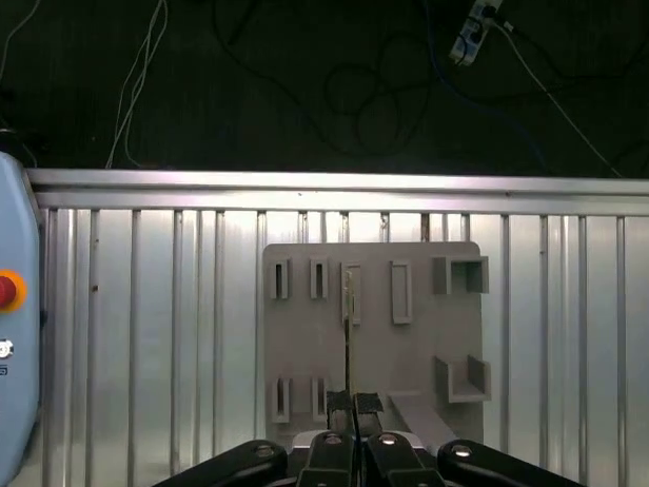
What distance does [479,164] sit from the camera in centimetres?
125.2

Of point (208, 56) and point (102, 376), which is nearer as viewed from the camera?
point (102, 376)

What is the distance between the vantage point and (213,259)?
40.0 cm

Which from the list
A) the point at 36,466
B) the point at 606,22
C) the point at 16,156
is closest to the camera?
the point at 36,466

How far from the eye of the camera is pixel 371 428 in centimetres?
13.2

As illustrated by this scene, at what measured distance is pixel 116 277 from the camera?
39.6cm

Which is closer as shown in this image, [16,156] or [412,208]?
[412,208]

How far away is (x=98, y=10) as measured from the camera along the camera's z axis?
1257 mm

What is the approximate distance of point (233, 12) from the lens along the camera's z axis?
1.256 meters

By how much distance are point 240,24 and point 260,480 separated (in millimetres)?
1376

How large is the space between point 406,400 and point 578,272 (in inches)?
8.47

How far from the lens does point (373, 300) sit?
0.395 m

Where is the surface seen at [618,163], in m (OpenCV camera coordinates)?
(0.905, -0.245, 1.271)

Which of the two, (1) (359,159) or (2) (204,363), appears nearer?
(2) (204,363)

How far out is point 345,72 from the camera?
4.117ft

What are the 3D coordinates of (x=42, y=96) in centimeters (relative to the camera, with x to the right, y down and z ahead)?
(-83.7, -43.7, 123.2)

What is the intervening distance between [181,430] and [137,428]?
4.2cm

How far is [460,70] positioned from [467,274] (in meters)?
1.066

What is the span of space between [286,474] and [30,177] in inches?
16.26

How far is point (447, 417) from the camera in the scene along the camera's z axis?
1.288 ft

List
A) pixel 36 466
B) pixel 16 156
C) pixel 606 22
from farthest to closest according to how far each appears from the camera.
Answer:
pixel 606 22 → pixel 16 156 → pixel 36 466

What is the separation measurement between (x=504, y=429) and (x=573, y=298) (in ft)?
0.480

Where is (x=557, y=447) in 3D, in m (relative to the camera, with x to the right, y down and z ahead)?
(0.230, 0.201, 0.403)
